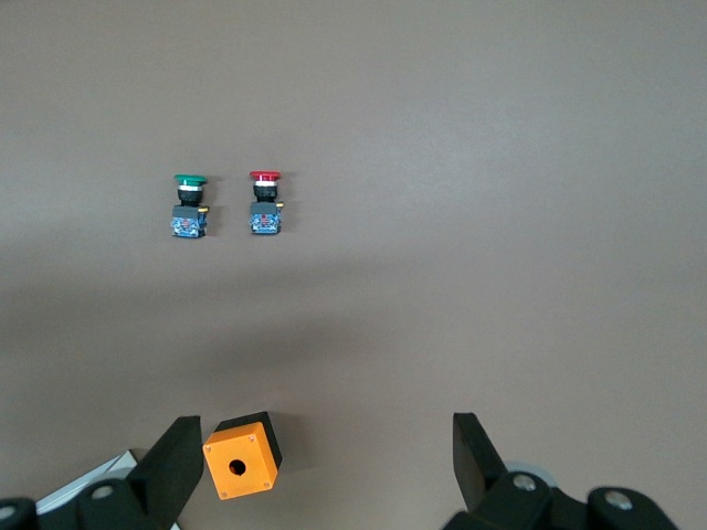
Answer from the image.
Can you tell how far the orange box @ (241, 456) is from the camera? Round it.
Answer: about 54 centimeters
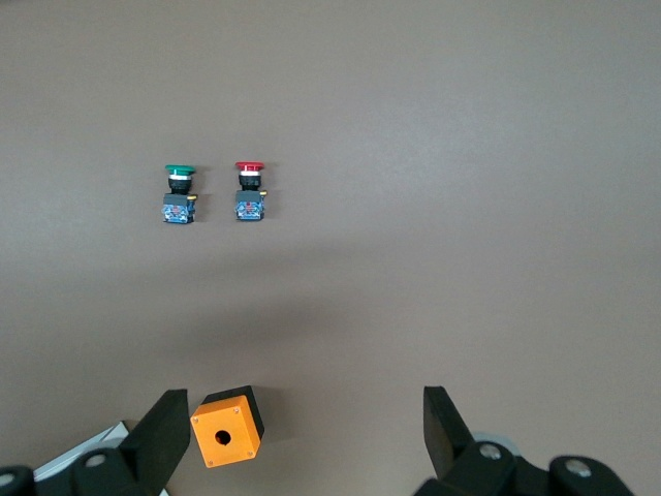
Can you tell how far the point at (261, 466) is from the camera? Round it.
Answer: about 61 centimeters
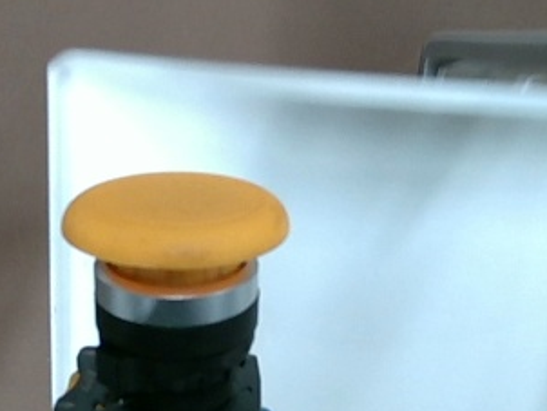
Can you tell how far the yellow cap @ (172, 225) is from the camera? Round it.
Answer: about 12 centimeters
